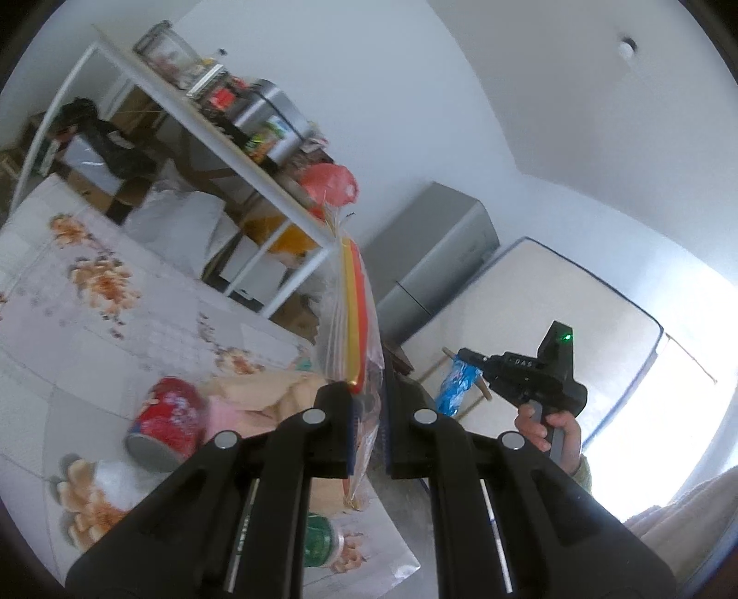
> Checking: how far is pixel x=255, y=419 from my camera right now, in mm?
267 millimeters
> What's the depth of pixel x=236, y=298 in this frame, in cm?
156.1 centimeters
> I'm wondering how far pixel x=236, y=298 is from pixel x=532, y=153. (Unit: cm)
305.2 centimeters
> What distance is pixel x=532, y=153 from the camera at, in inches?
94.1 inches
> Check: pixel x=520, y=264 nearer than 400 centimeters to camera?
Yes
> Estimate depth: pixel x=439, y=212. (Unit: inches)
84.1 inches
